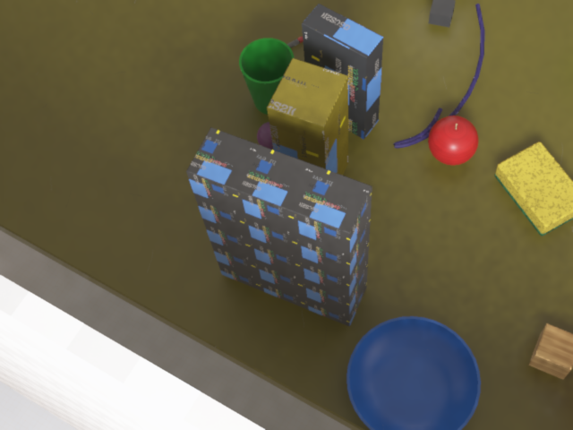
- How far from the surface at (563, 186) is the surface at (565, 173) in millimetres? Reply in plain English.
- The segment joining the surface at (565, 173) and the surface at (563, 186) has a length of 19mm.
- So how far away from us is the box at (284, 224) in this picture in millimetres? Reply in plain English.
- From the viewpoint of this photo, the box at (284, 224) is 864mm away.
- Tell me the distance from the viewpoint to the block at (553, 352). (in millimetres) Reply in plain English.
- As far as I can tell, the block at (553, 352) is 986mm from the camera.
